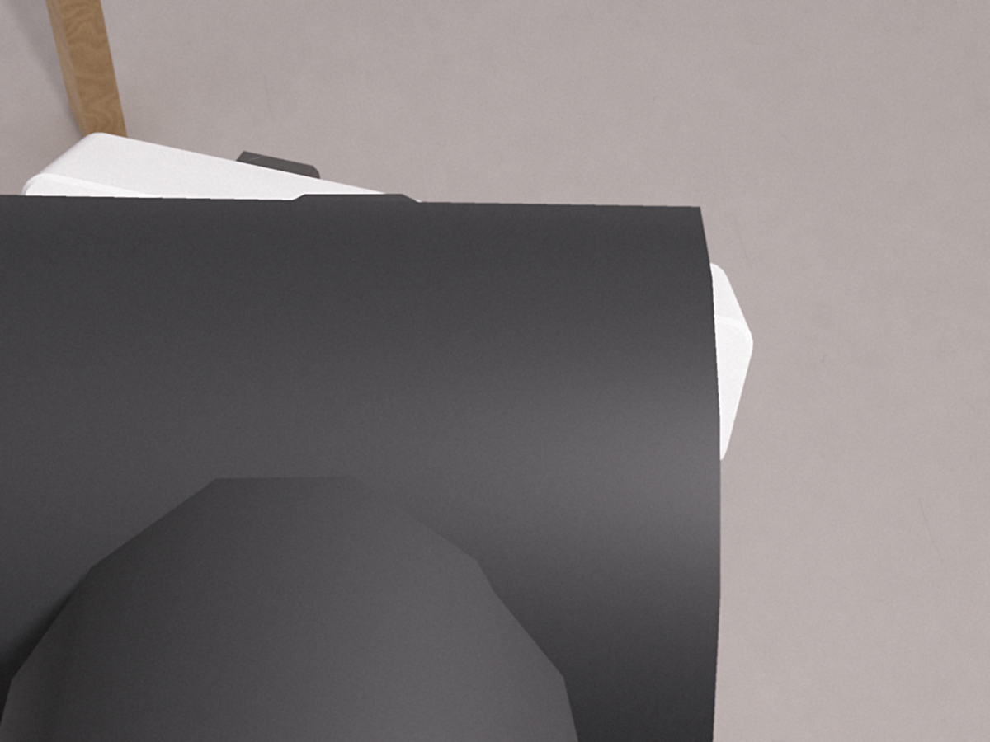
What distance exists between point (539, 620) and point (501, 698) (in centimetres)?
1.6

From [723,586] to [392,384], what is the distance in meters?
1.69

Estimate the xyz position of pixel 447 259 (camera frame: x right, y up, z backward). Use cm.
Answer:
(-0.6, 1.5, -27.6)

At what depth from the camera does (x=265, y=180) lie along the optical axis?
0.46m

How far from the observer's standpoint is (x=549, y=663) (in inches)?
10.20

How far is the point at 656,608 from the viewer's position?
0.844 ft

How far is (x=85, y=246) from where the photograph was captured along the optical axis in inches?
10.95

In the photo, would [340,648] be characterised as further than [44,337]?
No

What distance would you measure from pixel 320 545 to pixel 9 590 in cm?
4.0

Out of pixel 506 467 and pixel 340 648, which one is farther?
pixel 506 467

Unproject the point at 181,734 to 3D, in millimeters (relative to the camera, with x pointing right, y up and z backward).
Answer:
(-33, -39, -226)

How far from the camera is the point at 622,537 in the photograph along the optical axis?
0.26 metres

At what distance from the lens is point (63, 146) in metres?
2.23

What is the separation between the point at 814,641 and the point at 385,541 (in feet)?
5.53

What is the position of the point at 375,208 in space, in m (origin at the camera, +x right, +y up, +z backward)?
(-0.016, 0.022, -0.290)

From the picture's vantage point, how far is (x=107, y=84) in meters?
2.14

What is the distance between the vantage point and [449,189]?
86.65 inches

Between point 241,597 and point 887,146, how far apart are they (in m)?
2.06

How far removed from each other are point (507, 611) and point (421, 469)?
20 millimetres

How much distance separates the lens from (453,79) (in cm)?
229.1

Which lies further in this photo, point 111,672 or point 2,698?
point 2,698
